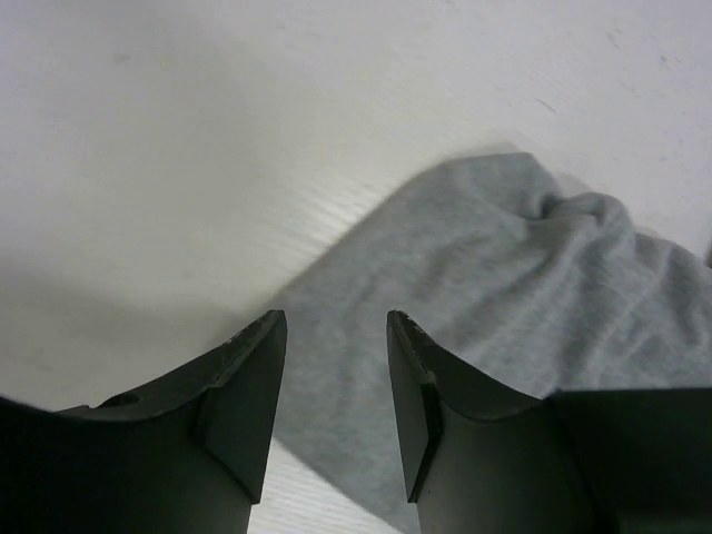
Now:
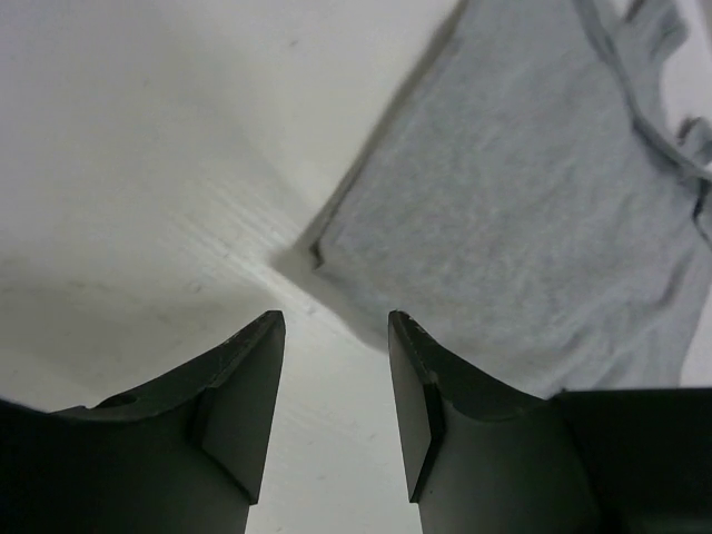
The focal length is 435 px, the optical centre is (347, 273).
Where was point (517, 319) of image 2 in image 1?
[510, 290]
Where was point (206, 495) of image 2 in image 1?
on the gripper
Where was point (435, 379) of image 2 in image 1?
on the gripper
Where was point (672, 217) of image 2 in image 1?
out of view
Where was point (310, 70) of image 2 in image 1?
[156, 81]
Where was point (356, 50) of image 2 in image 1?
[208, 42]
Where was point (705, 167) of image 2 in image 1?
out of view
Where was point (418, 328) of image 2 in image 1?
on the gripper
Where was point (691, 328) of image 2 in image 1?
out of view
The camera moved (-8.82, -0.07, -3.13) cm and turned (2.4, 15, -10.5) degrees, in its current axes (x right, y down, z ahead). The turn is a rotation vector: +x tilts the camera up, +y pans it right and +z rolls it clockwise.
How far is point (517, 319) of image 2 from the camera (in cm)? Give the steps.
In image 1: (510, 290)
Lens distortion: small
With the camera's turn undone = (510, 290) rotated by (-2.4, -15, 10.5) degrees = (383, 325)
Shift in x = 383 - 517 = -134 px
Pixels from centre = 383 - 347 = 36 px
Depth = (focal length × move right - pixels from centre × move ahead) / shift = (435 × (-8.82) - 36 × (-3.13)) / (-134) = (-3836.7 - (-112.68)) / (-134) = -3724.02 / (-134) = 27.8 cm
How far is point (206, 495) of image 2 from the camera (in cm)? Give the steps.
In image 1: it moves with the camera, so can't triangulate
Depth by eye ≈ 7.7 cm
